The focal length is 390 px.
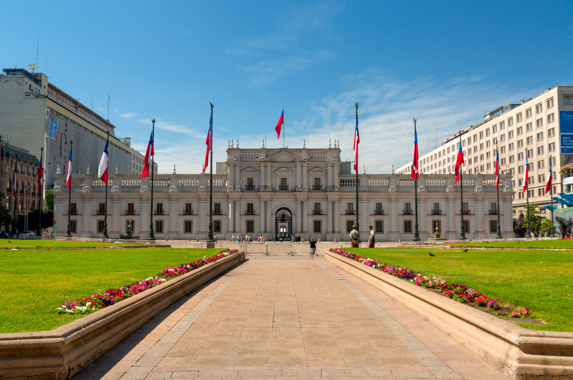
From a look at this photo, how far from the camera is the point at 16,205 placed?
243 feet

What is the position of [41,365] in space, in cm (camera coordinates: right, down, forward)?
(-325, 232, 516)

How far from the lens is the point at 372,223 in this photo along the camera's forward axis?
56.7 m

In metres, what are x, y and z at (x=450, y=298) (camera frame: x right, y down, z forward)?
(3.56, 2.35, 8.46)

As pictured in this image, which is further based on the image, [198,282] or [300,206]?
[300,206]

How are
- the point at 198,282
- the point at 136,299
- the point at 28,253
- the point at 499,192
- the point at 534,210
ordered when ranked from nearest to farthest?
the point at 136,299 → the point at 198,282 → the point at 28,253 → the point at 499,192 → the point at 534,210

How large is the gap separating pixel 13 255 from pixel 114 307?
15.1 metres

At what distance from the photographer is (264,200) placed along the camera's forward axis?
56969mm

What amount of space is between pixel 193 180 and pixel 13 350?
54.4 meters

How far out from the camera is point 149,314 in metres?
8.66

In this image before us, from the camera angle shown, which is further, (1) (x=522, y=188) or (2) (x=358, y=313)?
(1) (x=522, y=188)

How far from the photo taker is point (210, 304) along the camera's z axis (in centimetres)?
1038

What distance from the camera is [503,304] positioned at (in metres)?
7.76

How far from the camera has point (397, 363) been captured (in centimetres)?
596

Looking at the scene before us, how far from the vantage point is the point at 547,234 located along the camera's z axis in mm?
63344

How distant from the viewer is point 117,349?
6.68m

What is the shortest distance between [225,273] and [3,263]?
856 cm

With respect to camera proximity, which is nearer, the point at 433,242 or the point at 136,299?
the point at 136,299

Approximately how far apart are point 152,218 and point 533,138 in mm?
69786

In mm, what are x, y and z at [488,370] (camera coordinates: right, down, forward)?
(2977, 2657, 5734)

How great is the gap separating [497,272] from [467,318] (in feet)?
22.9

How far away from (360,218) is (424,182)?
11.0 meters

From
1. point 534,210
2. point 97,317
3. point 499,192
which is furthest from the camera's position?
point 534,210
